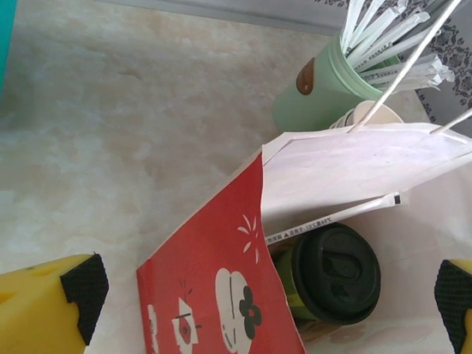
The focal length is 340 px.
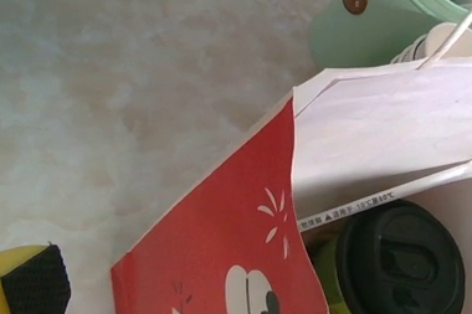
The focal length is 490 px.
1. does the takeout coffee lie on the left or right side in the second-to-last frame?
right
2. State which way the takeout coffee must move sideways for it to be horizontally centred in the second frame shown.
left
